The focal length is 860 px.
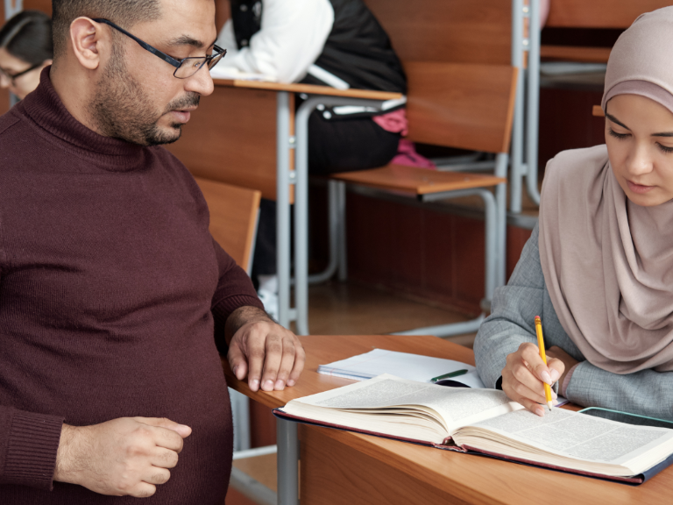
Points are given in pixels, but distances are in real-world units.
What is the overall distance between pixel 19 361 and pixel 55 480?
165 mm

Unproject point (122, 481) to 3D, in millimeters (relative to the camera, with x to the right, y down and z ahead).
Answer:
(-261, 280, 1065)

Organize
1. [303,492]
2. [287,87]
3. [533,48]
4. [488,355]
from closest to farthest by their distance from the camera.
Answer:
[488,355], [303,492], [287,87], [533,48]

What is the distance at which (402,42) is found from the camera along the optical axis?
131 inches

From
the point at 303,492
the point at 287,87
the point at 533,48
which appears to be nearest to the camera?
the point at 303,492

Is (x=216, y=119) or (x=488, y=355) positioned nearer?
(x=488, y=355)

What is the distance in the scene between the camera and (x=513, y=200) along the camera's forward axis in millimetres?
2949

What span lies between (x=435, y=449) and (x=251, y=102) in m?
1.75

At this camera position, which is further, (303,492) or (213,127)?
(213,127)

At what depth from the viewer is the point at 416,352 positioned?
4.87 feet

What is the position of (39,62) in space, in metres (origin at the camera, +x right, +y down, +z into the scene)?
(-1.03, -0.66, 3.03)

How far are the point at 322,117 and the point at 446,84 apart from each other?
49cm

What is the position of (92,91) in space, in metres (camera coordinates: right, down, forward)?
(-0.35, -0.23, 1.25)

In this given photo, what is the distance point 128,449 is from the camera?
1.08 metres

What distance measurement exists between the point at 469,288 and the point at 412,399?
2.02 m

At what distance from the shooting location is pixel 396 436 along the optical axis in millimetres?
1057

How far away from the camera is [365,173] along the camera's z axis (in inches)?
116

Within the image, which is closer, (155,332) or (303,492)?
(155,332)

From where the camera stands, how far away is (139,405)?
4.02 feet

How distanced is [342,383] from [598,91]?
2.34 metres

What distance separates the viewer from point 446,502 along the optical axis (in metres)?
1.26

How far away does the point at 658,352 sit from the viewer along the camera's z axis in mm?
1227

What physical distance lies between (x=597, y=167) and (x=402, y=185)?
131 cm
